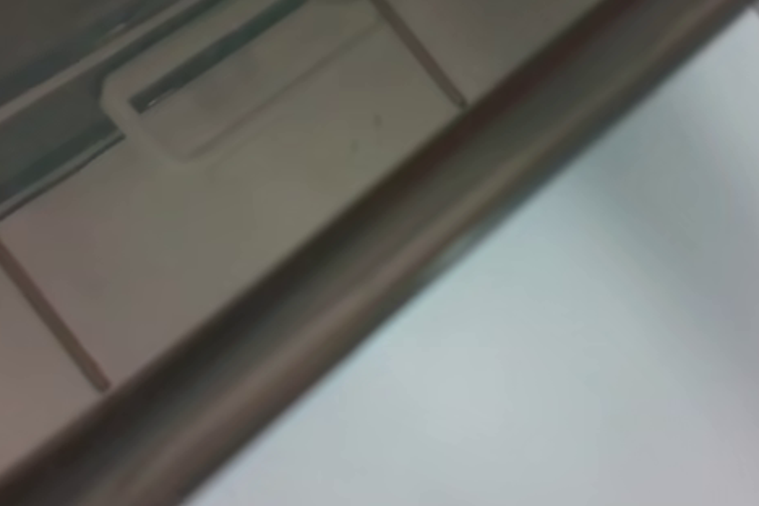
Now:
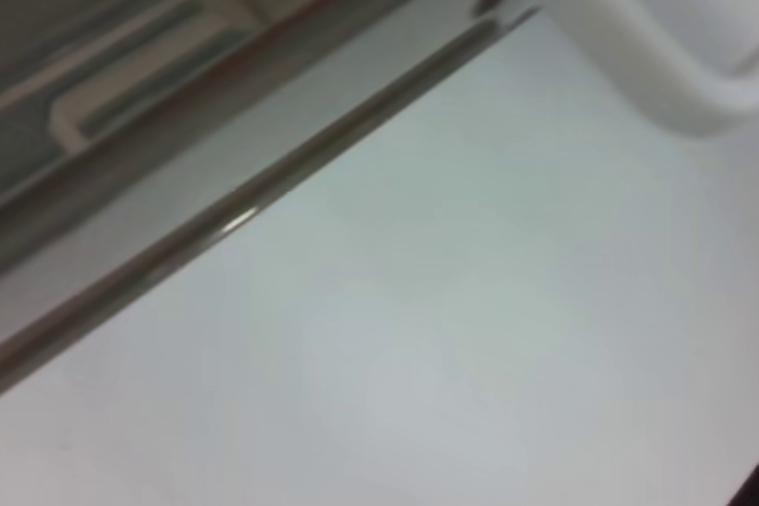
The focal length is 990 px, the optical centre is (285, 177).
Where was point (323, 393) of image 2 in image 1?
[382, 378]
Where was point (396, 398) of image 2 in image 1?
[458, 383]
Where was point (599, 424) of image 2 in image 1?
[671, 410]
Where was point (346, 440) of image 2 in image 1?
[406, 427]
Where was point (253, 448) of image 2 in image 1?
[309, 435]
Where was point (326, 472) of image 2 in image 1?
[386, 461]
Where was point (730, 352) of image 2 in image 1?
out of view
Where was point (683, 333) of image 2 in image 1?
out of view
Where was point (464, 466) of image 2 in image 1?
[530, 454]
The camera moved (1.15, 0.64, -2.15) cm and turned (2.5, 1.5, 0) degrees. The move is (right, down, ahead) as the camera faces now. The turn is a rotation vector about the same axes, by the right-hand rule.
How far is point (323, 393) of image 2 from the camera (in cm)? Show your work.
In image 1: (382, 378)
Lens distortion: small
Corrected for the turn = (382, 378) rotated by (-2.5, -1.5, 0) degrees = (357, 423)
Parallax in x = 357 - 323 = 34 px
Pixels from centre = 357 - 285 = 72 px
Depth = (focal length × move right - pixels from centre × move ahead) / parallax = (990 × 1.15 - 72 × (-2.15)) / 34 = (1138.5 - (-154.8)) / 34 = 1293.3 / 34 = 38.0 cm
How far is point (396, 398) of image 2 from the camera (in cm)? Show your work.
In image 1: (458, 383)
Lens distortion: small
Corrected for the turn = (458, 383) rotated by (-2.5, -1.5, 0) degrees = (433, 428)
Parallax in x = 433 - 396 = 37 px
Pixels from centre = 433 - 285 = 148 px
Depth = (focal length × move right - pixels from centre × move ahead) / parallax = (990 × 1.15 - 148 × (-2.15)) / 37 = (1138.5 - (-318.2)) / 37 = 1456.7 / 37 = 39.4 cm
